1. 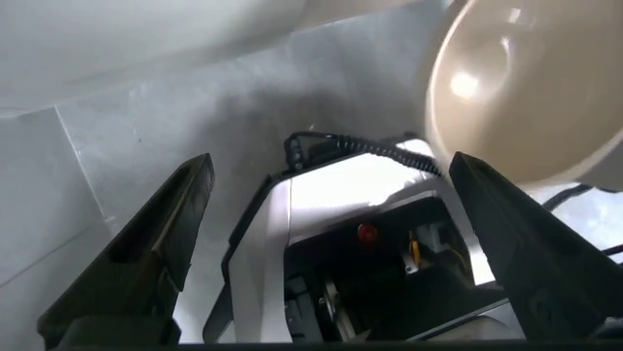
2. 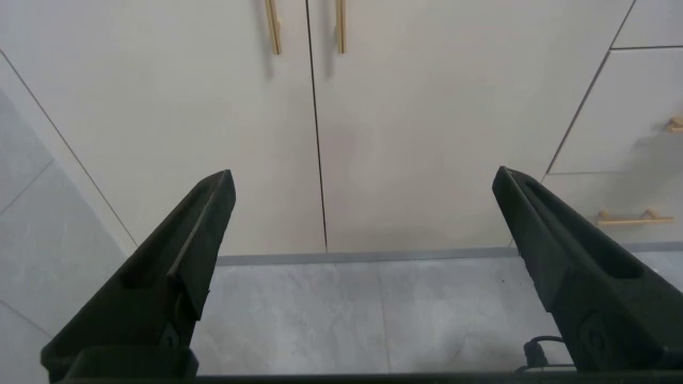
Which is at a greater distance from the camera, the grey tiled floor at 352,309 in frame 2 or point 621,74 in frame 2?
The grey tiled floor at 352,309 in frame 2, by depth.
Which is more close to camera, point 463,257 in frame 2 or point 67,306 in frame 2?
point 67,306 in frame 2
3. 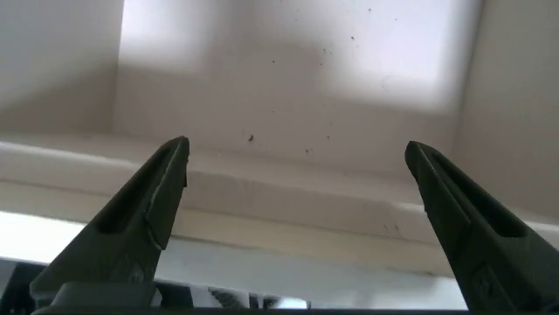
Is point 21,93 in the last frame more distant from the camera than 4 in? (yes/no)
Yes
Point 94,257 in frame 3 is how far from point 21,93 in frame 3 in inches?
Roughly 7.0 in.
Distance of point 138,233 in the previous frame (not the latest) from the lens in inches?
I'd say 27.8 in.
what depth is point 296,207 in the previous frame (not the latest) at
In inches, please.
That's 26.0 in.
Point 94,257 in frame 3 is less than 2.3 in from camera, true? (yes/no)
No
